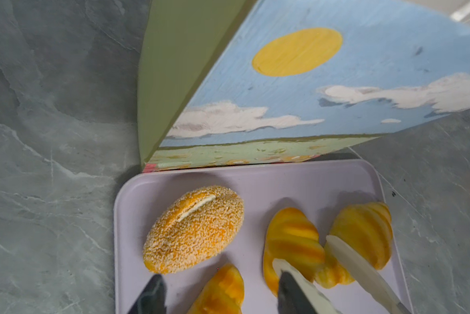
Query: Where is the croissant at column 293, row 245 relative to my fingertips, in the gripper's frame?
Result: right 8.0 cm, down 14.5 cm and forward 15.1 cm
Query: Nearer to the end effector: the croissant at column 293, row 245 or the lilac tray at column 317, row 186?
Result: the croissant
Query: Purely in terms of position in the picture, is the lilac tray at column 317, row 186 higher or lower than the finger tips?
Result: higher
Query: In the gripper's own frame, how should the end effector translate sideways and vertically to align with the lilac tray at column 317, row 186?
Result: right 13.6 cm and down 14.2 cm
